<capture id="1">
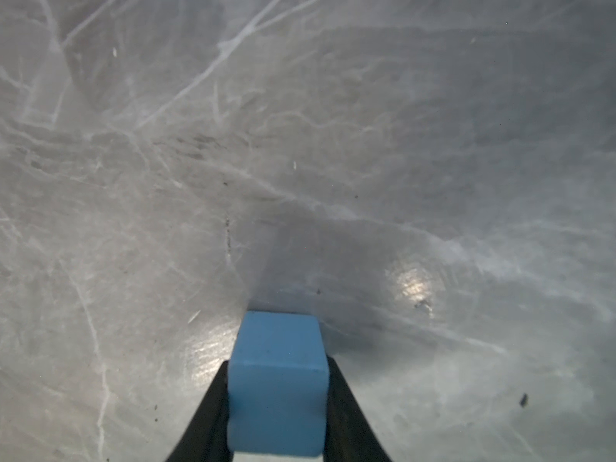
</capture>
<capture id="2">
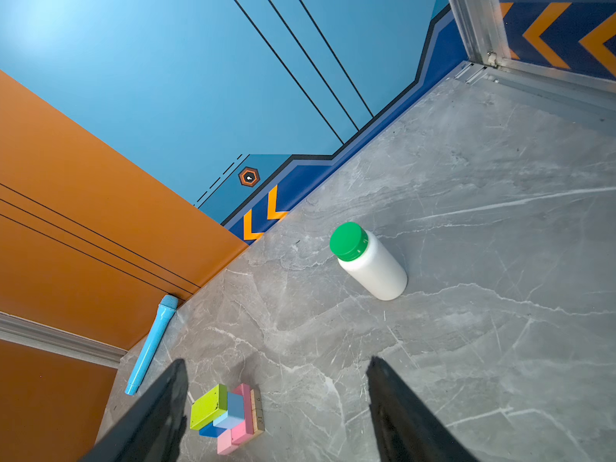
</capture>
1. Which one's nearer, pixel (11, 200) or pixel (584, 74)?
I'd say pixel (584, 74).
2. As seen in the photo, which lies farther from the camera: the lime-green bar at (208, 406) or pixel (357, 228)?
The lime-green bar at (208, 406), I'd say.
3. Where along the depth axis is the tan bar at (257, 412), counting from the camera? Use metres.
Roughly 0.365 m from the viewpoint.
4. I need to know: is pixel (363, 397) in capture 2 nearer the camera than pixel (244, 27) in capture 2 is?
yes
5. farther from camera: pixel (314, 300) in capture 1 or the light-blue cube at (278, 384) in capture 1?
Pixel (314, 300) in capture 1 sits farther back.
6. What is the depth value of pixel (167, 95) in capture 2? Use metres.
That's 0.418 m.
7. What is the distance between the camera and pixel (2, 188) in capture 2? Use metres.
0.435 m from the camera.
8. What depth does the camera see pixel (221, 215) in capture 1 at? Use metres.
The depth is 0.098 m.
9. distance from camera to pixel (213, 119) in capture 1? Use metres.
It's 0.092 m away.
